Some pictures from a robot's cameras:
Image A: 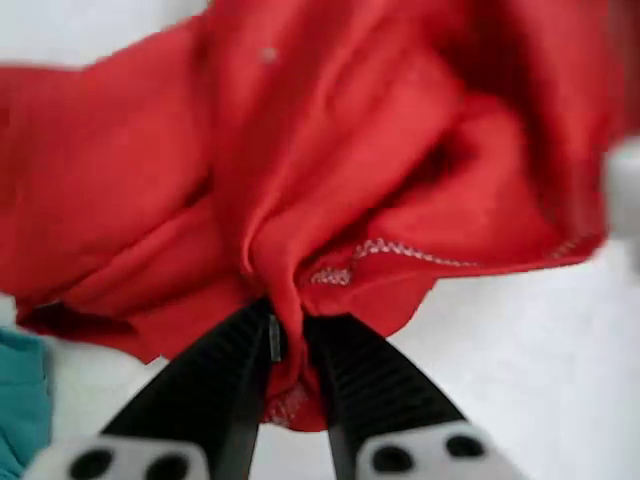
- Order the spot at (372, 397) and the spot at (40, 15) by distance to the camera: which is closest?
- The spot at (372, 397)
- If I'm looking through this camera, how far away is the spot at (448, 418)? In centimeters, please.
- 8.4 cm
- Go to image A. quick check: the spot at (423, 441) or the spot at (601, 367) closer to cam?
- The spot at (423, 441)
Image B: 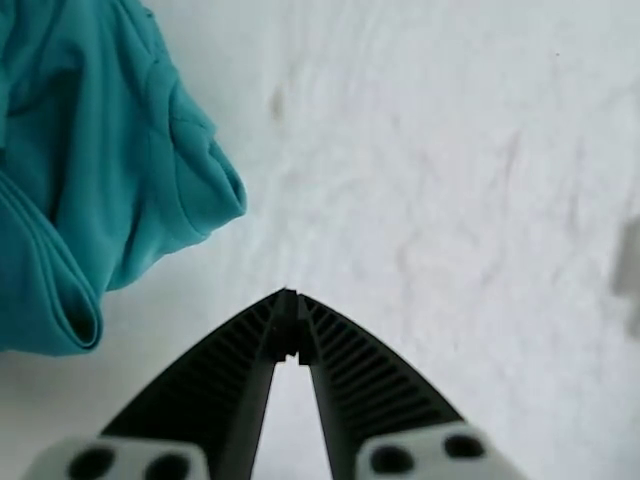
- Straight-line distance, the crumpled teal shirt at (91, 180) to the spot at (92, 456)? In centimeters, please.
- 8.9 cm
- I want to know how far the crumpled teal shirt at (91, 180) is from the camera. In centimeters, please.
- 13.9 cm
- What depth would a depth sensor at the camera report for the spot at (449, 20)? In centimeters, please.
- 14.3 cm
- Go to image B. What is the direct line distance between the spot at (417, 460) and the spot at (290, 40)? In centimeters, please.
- 12.3 cm
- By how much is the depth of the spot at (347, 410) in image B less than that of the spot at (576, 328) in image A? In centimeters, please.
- 10.1 cm
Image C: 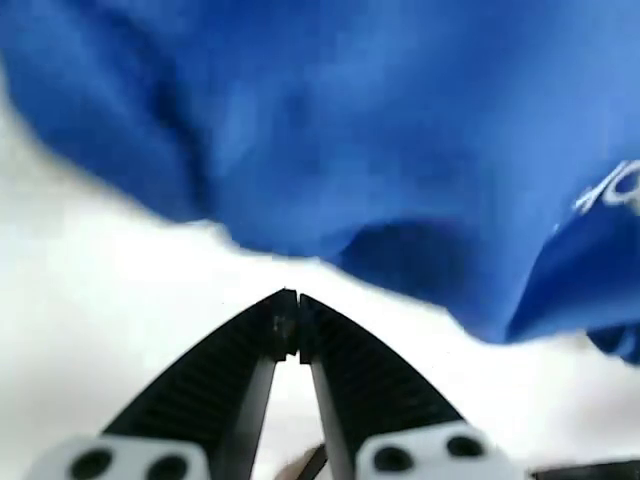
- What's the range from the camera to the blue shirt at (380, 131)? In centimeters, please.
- 12.9 cm
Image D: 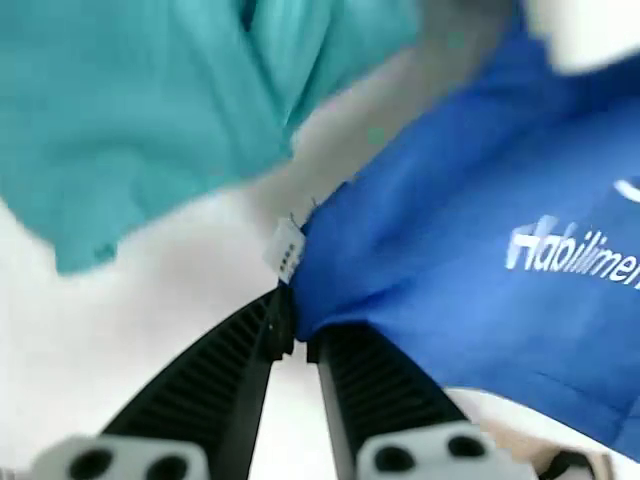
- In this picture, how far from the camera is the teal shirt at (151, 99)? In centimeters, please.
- 20.2 cm
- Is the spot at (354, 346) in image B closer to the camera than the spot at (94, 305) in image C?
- Yes
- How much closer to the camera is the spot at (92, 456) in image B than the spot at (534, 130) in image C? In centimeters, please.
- 5.1 cm
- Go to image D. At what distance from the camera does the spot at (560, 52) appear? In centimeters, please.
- 18.4 cm
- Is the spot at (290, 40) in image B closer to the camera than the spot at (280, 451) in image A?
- Yes
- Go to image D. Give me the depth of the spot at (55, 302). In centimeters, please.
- 24.6 cm
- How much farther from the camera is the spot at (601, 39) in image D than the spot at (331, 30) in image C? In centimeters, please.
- 7.1 cm
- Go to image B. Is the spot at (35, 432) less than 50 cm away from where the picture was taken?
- Yes
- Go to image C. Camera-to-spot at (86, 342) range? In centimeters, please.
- 17.8 cm
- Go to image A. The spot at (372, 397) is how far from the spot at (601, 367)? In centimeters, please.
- 15.2 cm
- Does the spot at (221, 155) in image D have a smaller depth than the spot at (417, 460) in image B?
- No
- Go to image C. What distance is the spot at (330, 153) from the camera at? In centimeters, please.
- 13.3 cm
